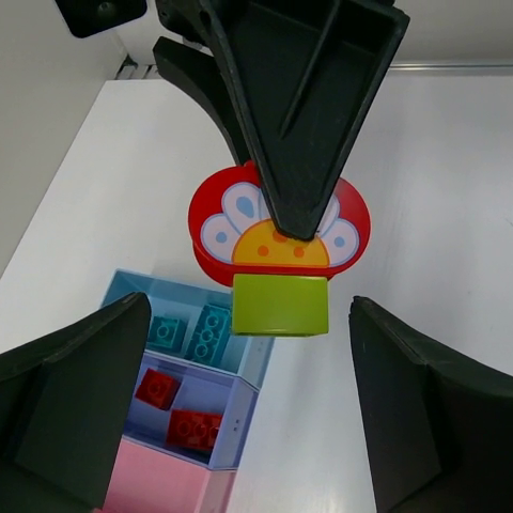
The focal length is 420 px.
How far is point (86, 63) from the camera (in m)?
0.658
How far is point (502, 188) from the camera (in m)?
0.455
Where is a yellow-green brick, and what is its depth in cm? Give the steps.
Location: (281, 305)
Edges: (233, 304), (328, 307)
Size in pixels = √((328 - 233)² + (307 - 304)²) = 95 px
Physical size ≈ 3.1 cm
Depth = focal length · physical size / size in pixels = 420 · 3.1 / 95 = 13.7 cm
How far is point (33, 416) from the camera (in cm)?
7.8
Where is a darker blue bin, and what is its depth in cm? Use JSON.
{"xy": [241, 410], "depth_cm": 37.1}
